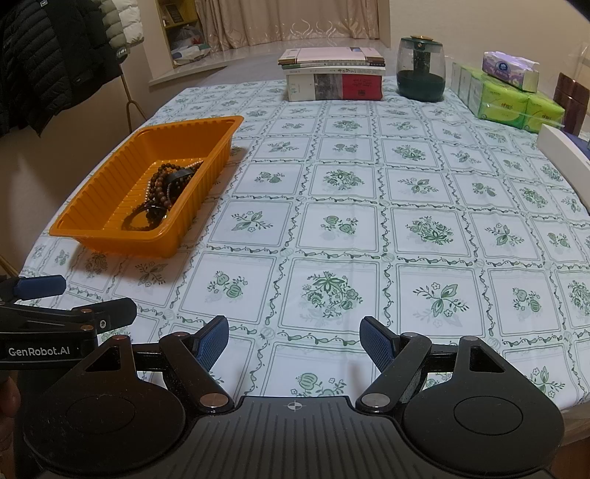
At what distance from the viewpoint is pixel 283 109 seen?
531 mm

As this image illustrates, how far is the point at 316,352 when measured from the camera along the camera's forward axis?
0.204m

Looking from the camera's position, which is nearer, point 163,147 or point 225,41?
point 163,147

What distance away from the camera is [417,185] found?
0.321 metres

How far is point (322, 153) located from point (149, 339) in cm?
33.5

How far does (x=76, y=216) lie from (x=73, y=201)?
0.072 feet

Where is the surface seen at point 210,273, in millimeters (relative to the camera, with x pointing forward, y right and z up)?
(265, -83, -19)

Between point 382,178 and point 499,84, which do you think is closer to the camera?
point 382,178

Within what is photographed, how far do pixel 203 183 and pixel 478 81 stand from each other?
0.605 m

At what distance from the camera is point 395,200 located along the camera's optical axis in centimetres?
30.6

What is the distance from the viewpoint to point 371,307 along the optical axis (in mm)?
222

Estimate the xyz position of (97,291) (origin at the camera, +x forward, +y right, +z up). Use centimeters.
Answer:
(26.4, -23.4, -4.3)

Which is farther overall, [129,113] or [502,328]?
[129,113]

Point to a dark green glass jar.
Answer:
(422, 70)

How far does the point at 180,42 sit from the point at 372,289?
7.327ft

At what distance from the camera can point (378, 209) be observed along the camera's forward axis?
299mm

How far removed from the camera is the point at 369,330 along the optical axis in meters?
0.118

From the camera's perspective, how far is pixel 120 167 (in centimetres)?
35.5
